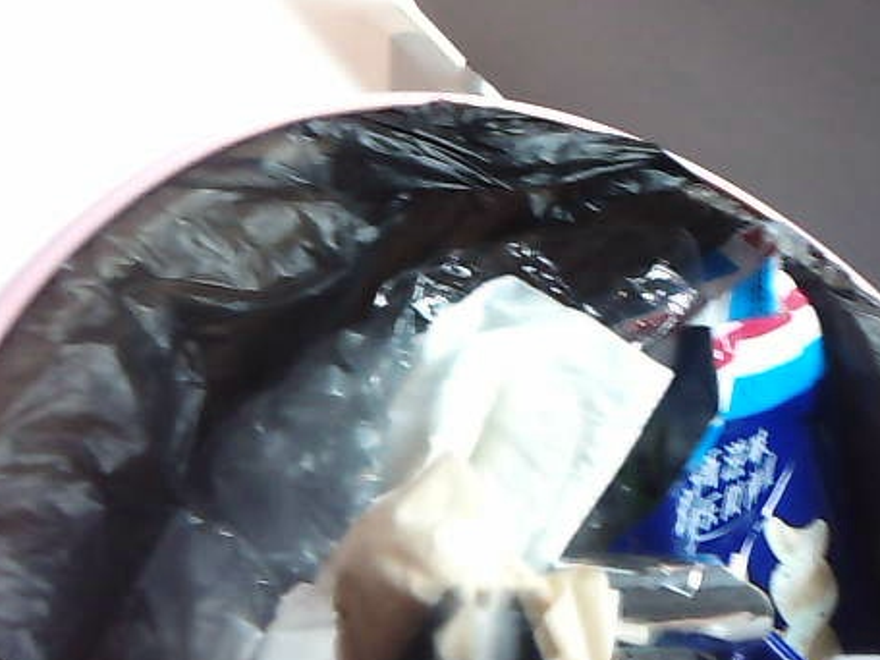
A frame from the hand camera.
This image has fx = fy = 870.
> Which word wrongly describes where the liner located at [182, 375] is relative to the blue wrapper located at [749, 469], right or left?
right
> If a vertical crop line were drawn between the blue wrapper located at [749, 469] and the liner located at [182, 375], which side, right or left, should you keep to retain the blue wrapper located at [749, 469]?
right
